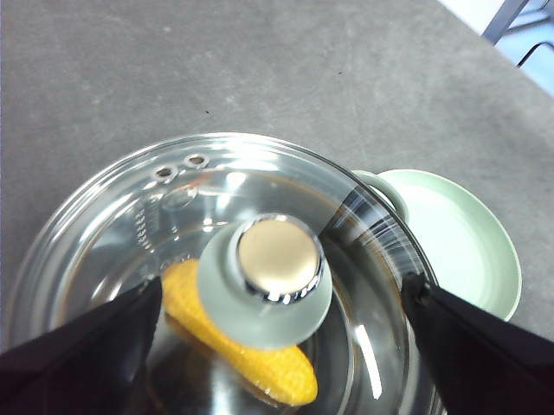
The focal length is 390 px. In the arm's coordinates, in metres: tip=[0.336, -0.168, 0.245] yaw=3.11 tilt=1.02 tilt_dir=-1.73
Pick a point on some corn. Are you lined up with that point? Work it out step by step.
Corn: pixel (281, 372)
Where the gripper would land if lowered vertically: (255, 347)
Gap right in the image ≈ 0.030 m
Gap up in the image ≈ 0.011 m (measured parallel to the ground, though from here the point appears below the landing spot)
Image right, in the arm's axes = (cos(yaw), sin(yaw)) = (cos(3.11), sin(3.11)) = (-1.000, 0.032)
Image up, in the arm's axes = (-sin(yaw), cos(yaw)) = (-0.032, -1.000)
Move = gap right × image right + gap up × image up = 0.030 × (-1.000, 0.032) + 0.011 × (-0.032, -1.000) = (-0.030, -0.010) m
Goal = tip + move = (0.336, -0.168) + (-0.030, -0.010) = (0.306, -0.178) m
Distance to move = √((-0.030)² + (-0.010)²) = 0.032 m
Lined up (within 0.02 m)? 0.032 ≥ 0.02, so no
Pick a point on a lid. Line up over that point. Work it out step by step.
Lid: pixel (152, 212)
Where the gripper would land if lowered vertically: (255, 347)
Gap right in the image ≈ -0.068 m
Gap up in the image ≈ 0.102 m
Image right, in the arm's axes = (cos(yaw), sin(yaw)) = (cos(3.11), sin(3.11)) = (-1.000, 0.032)
Image up, in the arm's axes = (-sin(yaw), cos(yaw)) = (-0.032, -1.000)
Move = gap right × image right + gap up × image up = -0.068 × (-1.000, 0.032) + 0.102 × (-0.032, -1.000) = (0.065, -0.104) m
Goal = tip + move = (0.336, -0.168) + (0.065, -0.104) = (0.401, -0.272) m
Distance to move = √(0.065² + (-0.104)²) = 0.123 m
Lined up already (within 0.02 m)? 0.123 ≥ 0.02, so no
